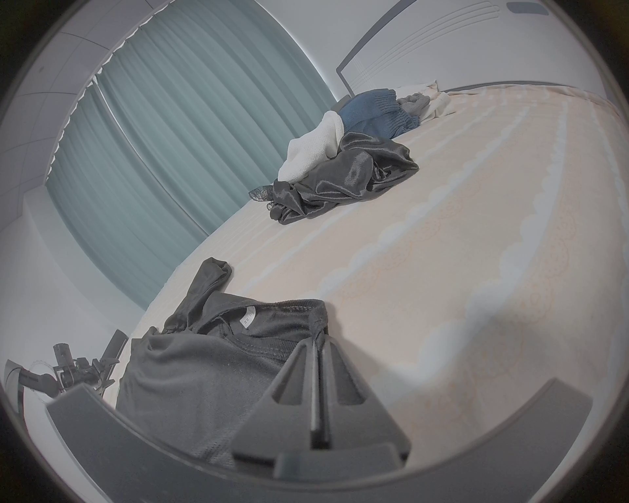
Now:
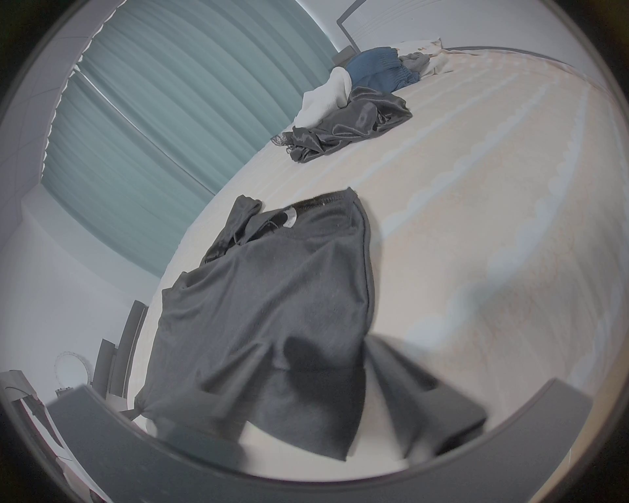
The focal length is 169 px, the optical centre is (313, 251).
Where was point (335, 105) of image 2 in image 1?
[324, 155]
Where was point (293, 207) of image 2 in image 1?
[252, 306]
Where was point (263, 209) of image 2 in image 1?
[230, 282]
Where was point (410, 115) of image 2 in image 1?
[416, 168]
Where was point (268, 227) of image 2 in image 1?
[219, 321]
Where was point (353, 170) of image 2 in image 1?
[336, 252]
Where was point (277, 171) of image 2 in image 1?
[258, 228]
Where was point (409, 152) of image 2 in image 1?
[421, 230]
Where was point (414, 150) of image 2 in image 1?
[429, 227]
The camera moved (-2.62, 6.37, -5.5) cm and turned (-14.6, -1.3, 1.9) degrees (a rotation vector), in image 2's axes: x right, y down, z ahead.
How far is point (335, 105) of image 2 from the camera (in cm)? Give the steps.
Same point in image 1: (324, 155)
Lens distortion: too large to triangulate
Depth by eye: about 26.2 cm
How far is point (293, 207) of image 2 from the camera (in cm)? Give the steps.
Same point in image 1: (252, 306)
Lens distortion: small
Without the rotation = (252, 306) rotated by (14.6, 1.3, -1.9) degrees = (260, 263)
Parallax in y = 263 - 207 = 56 px
Pixels from centre = 263 - 251 = 12 px
Depth = (focal length * move down - pixels from centre * move ahead) / parallax = (169 * 6.37 - 12 * (-5.5)) / 56 = (1076.53 - (-66)) / 56 = 1142.53 / 56 = 20.4 cm
